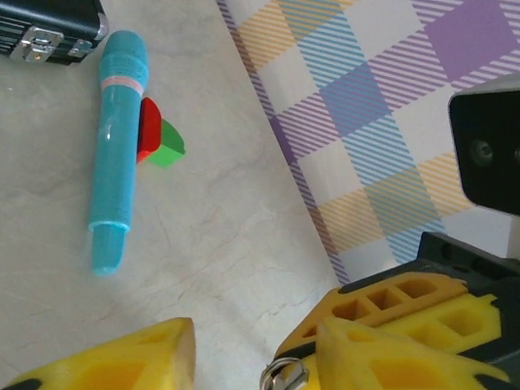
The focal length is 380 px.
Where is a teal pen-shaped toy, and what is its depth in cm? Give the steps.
Position in the image: (124, 73)
Edges: (96, 151), (135, 154)
Apparent size = sqrt((135 - 96)^2 + (154 - 151)^2) = 39 px
Actual size ≈ 3.2 cm
Distance = focal length * actual size / apparent size = 380 * 3.2 / 39 = 31.2 cm
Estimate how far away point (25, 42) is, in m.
0.282
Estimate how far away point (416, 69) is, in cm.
55.0
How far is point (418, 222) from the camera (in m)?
0.586
